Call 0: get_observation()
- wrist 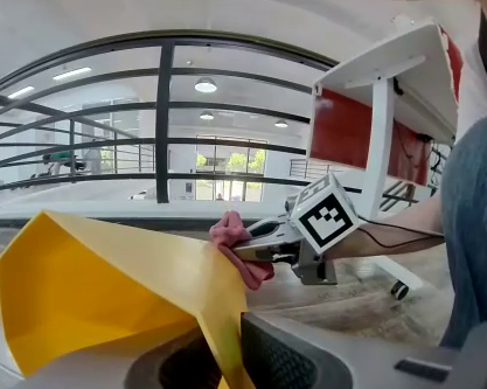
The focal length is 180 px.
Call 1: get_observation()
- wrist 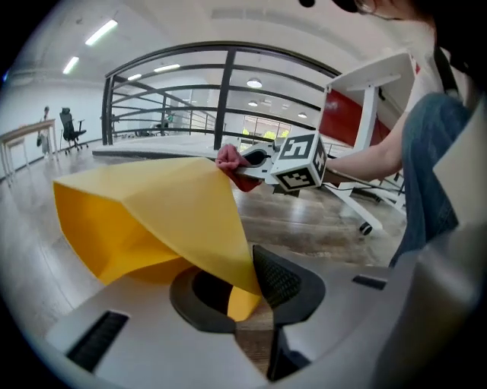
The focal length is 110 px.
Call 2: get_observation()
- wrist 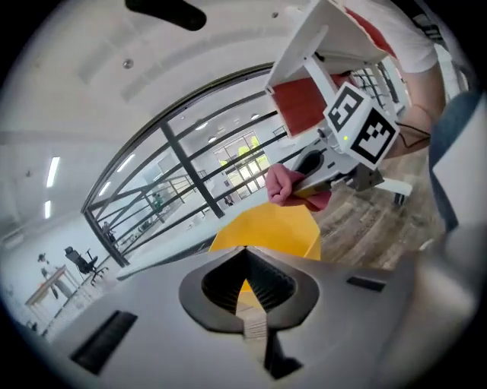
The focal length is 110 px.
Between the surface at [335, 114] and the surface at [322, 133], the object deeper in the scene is the surface at [322, 133].
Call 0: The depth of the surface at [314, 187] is 236 mm.
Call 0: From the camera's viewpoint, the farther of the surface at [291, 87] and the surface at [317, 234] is the surface at [291, 87].
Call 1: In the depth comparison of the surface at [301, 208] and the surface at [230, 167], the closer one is the surface at [230, 167].
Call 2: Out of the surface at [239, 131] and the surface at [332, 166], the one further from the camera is the surface at [239, 131].
